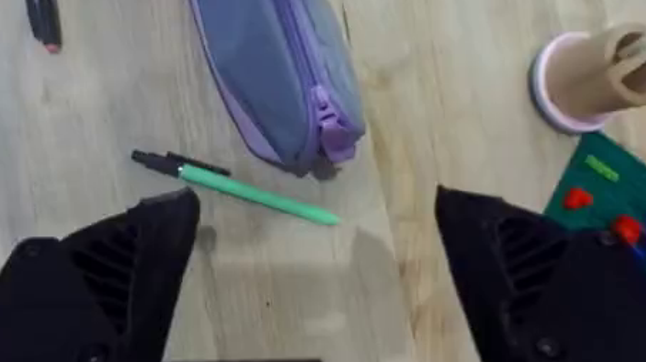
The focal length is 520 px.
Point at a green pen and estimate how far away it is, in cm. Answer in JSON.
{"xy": [173, 167], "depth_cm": 34.5}
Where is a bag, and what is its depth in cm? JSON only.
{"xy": [277, 54], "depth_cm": 28.4}
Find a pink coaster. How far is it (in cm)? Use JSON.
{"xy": [569, 124], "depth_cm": 40.3}
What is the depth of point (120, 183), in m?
0.344
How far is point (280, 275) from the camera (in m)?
0.361
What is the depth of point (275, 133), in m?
0.307
